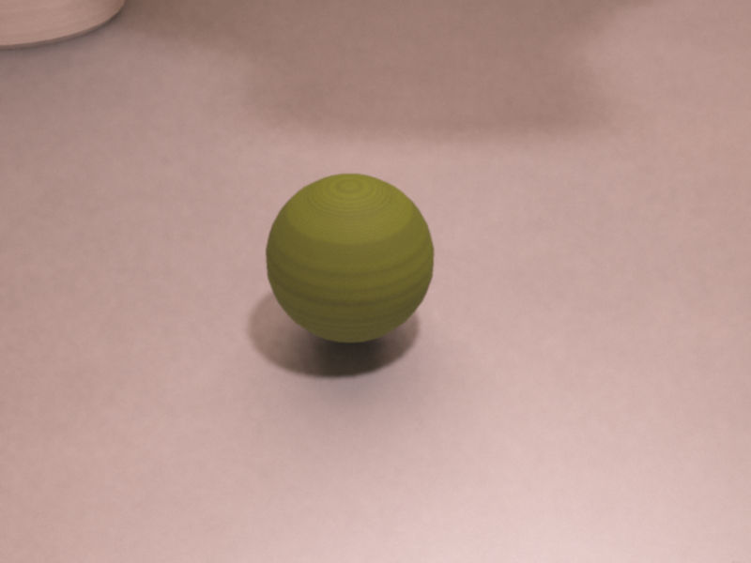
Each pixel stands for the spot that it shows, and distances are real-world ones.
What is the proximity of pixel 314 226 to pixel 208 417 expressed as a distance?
0.226 ft

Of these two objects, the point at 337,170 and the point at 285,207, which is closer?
the point at 285,207

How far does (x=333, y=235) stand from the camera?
31.3 centimetres

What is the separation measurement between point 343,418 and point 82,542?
8.6 cm

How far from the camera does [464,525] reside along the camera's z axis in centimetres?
28.3

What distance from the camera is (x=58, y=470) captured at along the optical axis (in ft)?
0.980

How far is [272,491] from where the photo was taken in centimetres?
29.3

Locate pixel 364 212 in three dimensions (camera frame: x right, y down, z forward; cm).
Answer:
(-0.3, -2.2, 31.6)

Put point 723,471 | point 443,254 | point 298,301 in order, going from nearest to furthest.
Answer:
point 723,471
point 298,301
point 443,254

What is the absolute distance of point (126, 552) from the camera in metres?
0.274

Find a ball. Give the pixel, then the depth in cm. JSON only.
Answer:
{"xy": [349, 257], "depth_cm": 31.2}

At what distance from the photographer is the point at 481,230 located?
40.8 centimetres

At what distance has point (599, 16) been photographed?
0.601 meters

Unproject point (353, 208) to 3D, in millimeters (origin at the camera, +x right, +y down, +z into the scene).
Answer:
(-7, -23, 316)

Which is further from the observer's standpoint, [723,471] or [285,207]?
[285,207]

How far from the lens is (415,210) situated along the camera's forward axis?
0.330 meters

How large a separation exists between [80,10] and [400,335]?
320mm

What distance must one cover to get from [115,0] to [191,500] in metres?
0.387
